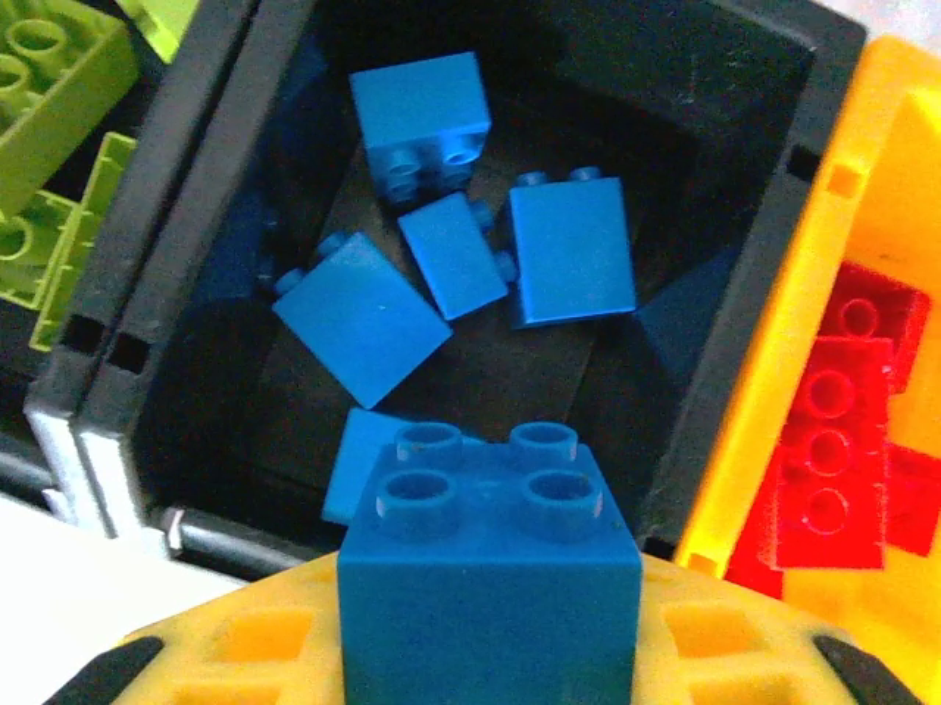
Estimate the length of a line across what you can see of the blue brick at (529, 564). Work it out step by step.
Physical span ≈ 2.9 cm
Edge pixels: (338, 564), (640, 564)
Span in the image = 640 - 338 = 302 px
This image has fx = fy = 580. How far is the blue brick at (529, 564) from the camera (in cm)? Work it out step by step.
Depth = focal length * physical span / span in the image = 580 * 2.9 / 302 = 5.6 cm
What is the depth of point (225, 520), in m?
0.145
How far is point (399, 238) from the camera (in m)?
0.189
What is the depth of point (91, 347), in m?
0.109
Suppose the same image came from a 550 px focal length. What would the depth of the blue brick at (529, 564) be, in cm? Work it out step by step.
Depth = focal length * physical span / span in the image = 550 * 2.9 / 302 = 5.3 cm
